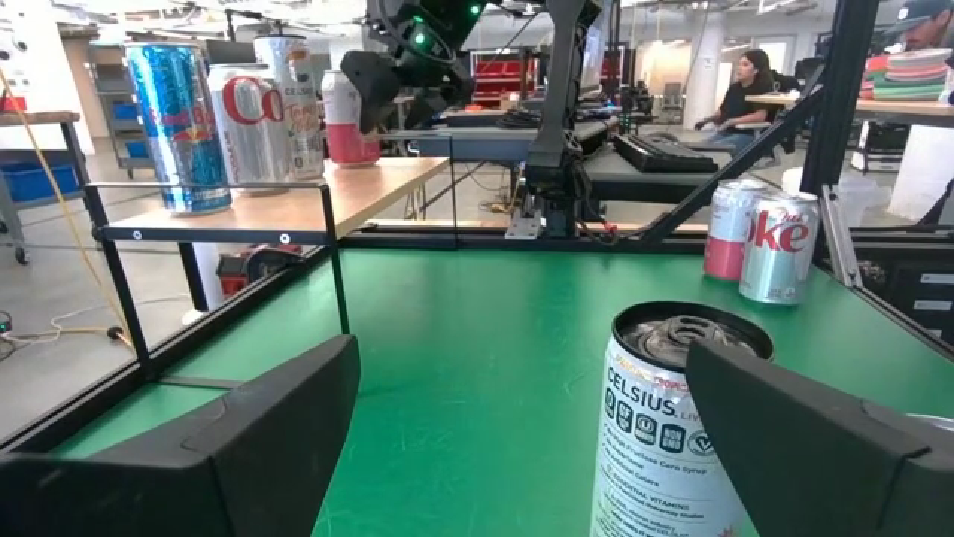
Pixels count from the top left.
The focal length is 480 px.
What's the spacing between the jaw tips and the silver canned beverage near (246, 97)? -> Approx. 439 millimeters.
